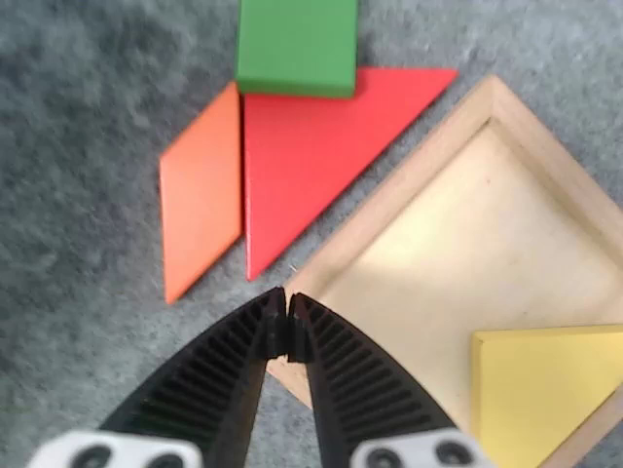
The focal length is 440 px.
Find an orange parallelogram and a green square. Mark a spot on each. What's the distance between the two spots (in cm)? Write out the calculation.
Orange parallelogram: at (199, 190), depth ≈ 14.0 cm
Green square: at (297, 44), depth ≈ 13.5 cm
Gap in the image plane ≈ 5.4 cm
Depth gap = 14.0 - 13.5 = 0.5 cm
Distance = sqrt(gap in the image plane^2 + depth gap^2) = sqrt(5.4^2 + 0.5^2) = 5.4 cm
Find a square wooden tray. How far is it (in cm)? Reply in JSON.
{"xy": [388, 195], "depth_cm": 15.0}
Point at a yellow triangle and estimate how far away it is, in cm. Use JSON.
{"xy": [540, 385], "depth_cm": 15.6}
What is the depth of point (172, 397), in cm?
8.6
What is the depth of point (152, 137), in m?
0.15
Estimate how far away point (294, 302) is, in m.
0.13
